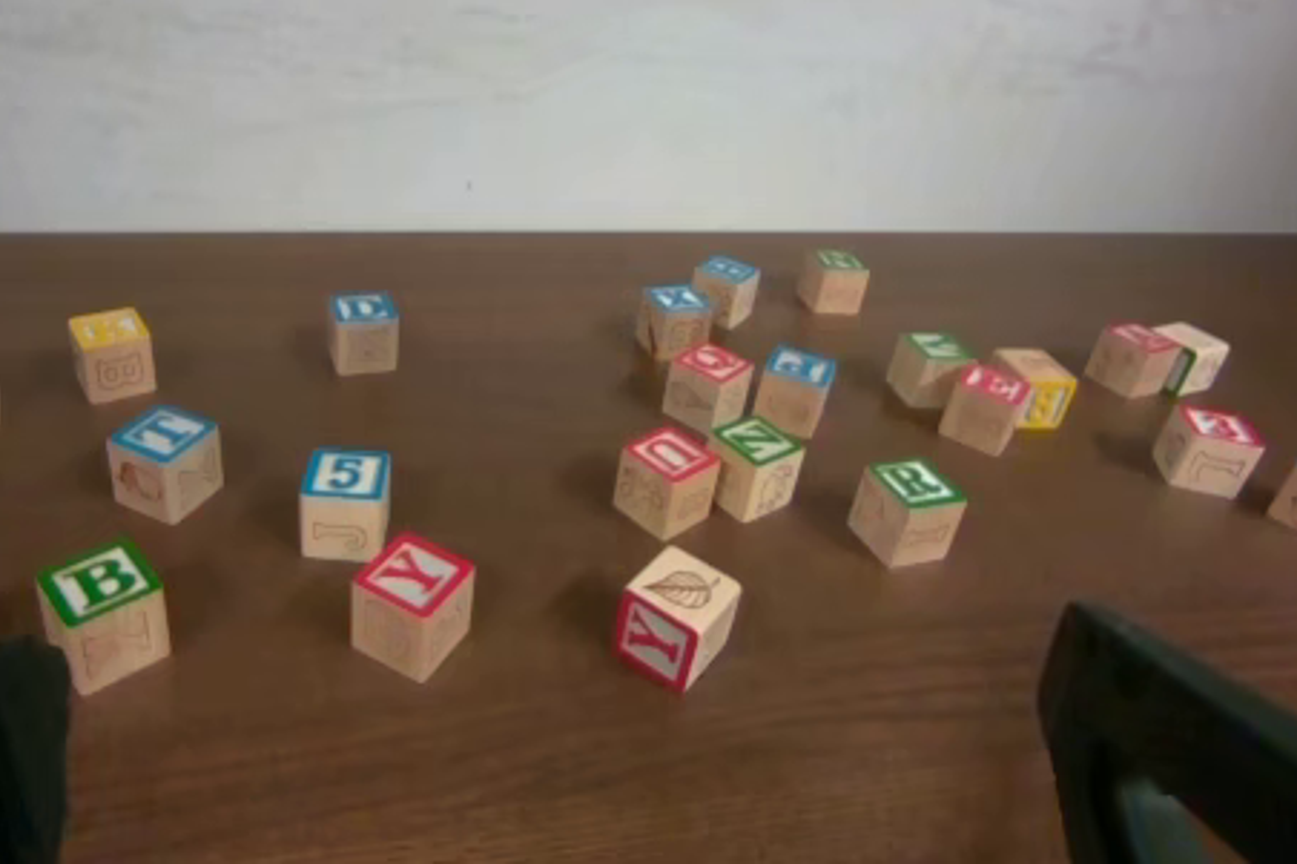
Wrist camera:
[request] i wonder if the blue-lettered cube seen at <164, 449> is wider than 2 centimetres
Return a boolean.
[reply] True
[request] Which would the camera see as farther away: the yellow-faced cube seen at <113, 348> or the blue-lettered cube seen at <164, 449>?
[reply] Measured from the camera, the farther of the yellow-faced cube seen at <113, 348> and the blue-lettered cube seen at <164, 449> is the yellow-faced cube.
